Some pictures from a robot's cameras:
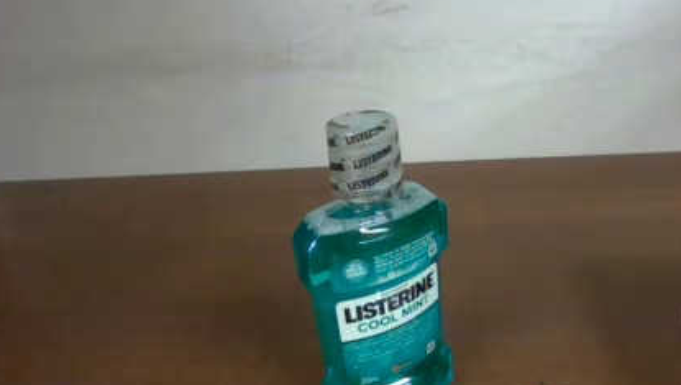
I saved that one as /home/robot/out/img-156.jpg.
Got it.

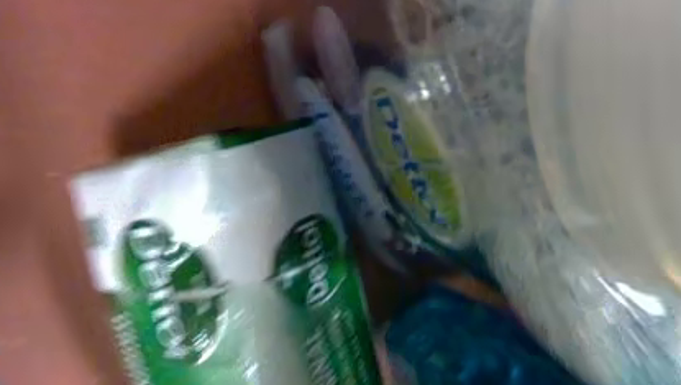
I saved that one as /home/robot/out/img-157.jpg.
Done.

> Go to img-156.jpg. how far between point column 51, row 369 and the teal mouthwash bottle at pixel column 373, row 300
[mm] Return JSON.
{"estimate_mm": 256}
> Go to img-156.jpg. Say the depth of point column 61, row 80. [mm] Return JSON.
{"estimate_mm": 638}
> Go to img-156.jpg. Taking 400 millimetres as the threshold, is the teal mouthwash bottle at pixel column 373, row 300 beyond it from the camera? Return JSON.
{"estimate": false}
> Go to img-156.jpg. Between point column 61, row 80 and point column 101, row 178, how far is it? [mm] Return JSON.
{"estimate_mm": 117}
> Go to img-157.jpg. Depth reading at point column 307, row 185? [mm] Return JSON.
{"estimate_mm": 97}
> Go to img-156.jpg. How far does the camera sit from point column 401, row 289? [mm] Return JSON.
{"estimate_mm": 251}
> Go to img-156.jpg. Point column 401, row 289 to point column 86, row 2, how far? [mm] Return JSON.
{"estimate_mm": 506}
